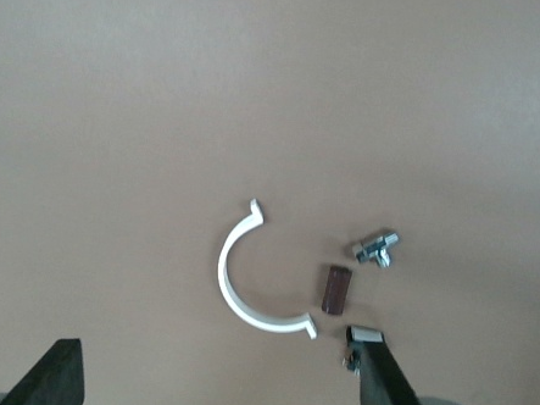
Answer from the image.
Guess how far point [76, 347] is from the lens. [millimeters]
Approx. 156 mm.
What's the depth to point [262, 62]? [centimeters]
Approx. 58.1 cm.
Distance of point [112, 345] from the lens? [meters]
Approx. 0.680 m.
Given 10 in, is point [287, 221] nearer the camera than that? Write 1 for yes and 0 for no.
0
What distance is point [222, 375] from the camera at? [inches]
Approx. 26.8 in.
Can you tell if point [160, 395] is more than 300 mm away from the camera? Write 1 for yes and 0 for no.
1
